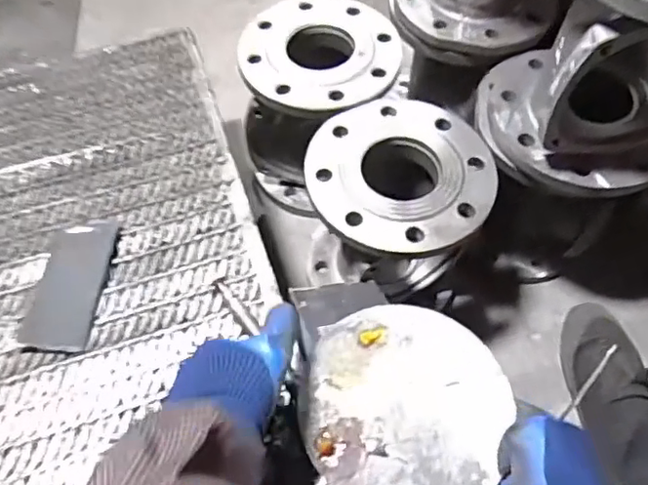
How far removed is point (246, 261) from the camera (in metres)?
0.582

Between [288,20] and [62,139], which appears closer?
[62,139]

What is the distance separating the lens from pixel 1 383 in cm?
51.8

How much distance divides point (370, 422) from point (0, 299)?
1.204 feet

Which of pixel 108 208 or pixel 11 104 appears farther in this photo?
pixel 11 104

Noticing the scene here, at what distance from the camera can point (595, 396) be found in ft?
2.148

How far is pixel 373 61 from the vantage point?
2.271ft

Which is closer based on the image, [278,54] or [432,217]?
[432,217]

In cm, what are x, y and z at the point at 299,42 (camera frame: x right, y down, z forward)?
(-3.0, -23.9, 70.6)

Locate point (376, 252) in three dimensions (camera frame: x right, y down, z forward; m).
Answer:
(0.051, 0.010, 0.582)

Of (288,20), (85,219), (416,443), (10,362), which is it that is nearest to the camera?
(416,443)

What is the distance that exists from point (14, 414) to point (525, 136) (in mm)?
552

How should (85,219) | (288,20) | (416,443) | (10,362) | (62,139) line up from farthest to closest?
(288,20) → (62,139) → (85,219) → (10,362) → (416,443)

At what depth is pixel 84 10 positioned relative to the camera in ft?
3.409

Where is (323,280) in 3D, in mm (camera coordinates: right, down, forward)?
(-1, 50, 787)

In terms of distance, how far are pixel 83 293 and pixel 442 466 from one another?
355 millimetres

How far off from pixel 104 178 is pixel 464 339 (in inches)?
15.93

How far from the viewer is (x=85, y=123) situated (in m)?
0.667

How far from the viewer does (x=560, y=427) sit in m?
0.398

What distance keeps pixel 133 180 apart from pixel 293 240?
0.847ft

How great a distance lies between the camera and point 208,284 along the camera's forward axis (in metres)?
0.571

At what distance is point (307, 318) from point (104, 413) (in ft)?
0.650

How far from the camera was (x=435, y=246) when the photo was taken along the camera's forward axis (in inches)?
22.68
